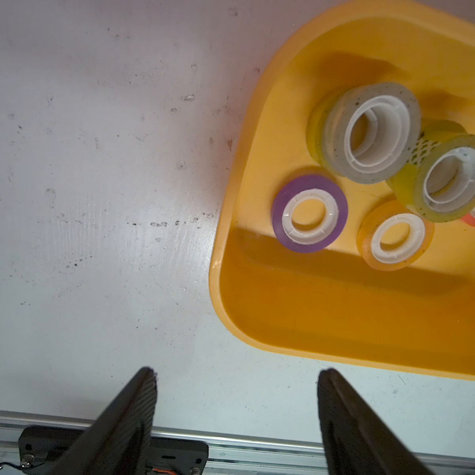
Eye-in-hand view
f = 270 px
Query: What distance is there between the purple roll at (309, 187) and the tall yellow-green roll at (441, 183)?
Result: It comes to 0.079 m.
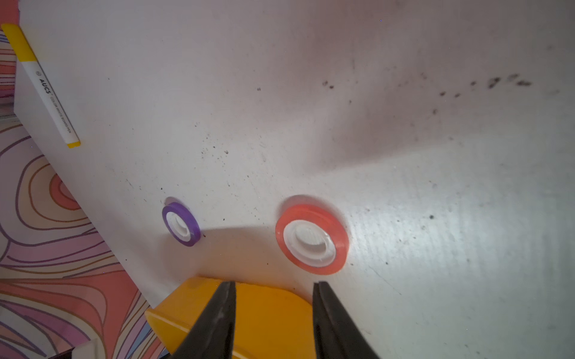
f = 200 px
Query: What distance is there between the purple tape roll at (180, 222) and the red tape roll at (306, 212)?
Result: It comes to 0.181 m.
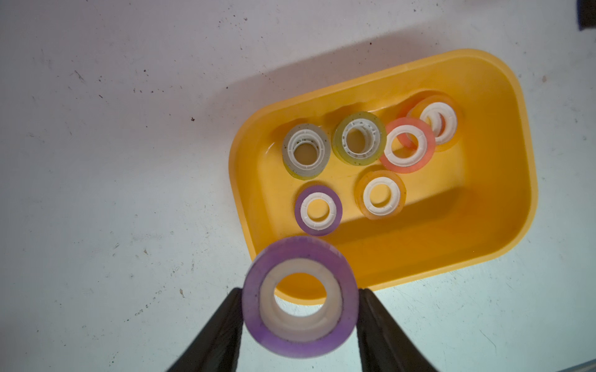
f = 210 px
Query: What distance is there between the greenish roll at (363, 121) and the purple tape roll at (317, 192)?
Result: It comes to 0.083 m.
